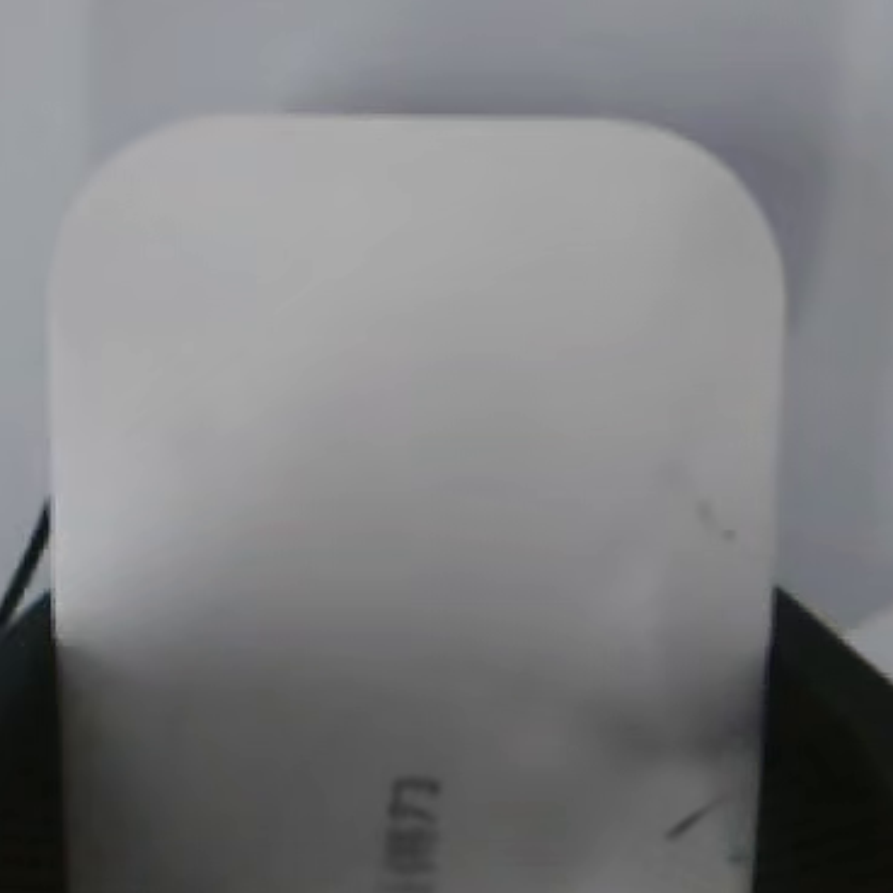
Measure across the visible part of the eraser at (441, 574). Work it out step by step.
Physical size: about 6.0 cm
Opposite edges: (52, 574), (773, 574)
Size in the image = 773 - 52 = 721 px
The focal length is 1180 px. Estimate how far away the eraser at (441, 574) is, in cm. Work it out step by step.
Distance from the camera = focal length * physical size / size in the image = 1180 * 6.0 / 721 = 9.8 cm
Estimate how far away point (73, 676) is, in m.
0.100
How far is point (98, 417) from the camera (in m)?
0.098
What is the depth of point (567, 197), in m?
0.097
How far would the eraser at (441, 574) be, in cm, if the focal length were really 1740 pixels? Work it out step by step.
Distance from the camera = focal length * physical size / size in the image = 1740 * 6.0 / 721 = 14.5 cm
